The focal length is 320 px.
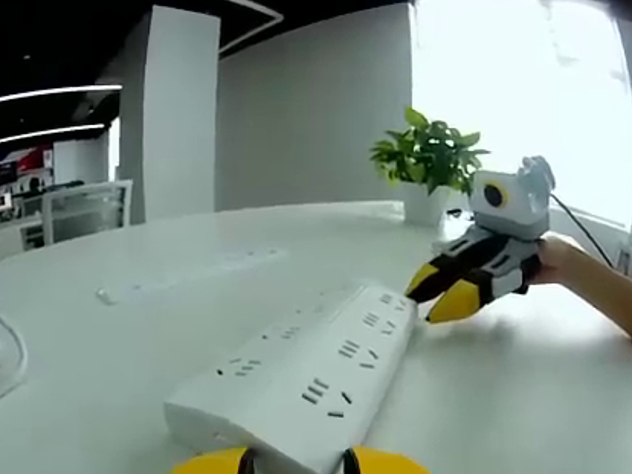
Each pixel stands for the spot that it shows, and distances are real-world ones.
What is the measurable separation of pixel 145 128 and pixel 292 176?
1.388 meters

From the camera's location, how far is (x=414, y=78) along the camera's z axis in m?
2.154

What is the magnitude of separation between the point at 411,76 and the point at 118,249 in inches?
91.71

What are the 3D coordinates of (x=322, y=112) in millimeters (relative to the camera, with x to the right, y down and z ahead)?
(74, -1106, 2686)

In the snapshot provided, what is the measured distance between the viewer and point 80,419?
0.120 metres

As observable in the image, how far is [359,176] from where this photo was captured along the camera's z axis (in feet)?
8.426

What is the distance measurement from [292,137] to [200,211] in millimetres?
1081

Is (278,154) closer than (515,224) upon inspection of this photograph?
No

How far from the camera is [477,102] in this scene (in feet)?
6.240

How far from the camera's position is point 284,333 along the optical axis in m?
0.176

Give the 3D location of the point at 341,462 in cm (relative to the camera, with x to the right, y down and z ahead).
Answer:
(1.1, 8.3, 9.9)

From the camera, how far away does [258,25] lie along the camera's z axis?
2.786m

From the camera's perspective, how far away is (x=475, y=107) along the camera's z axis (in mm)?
1914

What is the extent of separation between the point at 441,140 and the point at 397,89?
1.635 metres

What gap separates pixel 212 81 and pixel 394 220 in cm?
253.3

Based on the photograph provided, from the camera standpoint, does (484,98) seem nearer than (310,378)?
No

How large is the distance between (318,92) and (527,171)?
8.942 ft

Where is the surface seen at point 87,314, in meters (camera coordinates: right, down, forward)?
(-0.231, 0.069, 0.260)

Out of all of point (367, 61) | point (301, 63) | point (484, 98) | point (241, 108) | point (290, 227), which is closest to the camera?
point (290, 227)

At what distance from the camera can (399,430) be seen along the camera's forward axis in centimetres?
14.6

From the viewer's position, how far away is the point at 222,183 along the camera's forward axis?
361.3 cm

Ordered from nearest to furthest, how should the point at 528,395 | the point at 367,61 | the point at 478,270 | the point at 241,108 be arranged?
the point at 528,395, the point at 478,270, the point at 367,61, the point at 241,108

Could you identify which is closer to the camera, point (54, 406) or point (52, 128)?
point (54, 406)
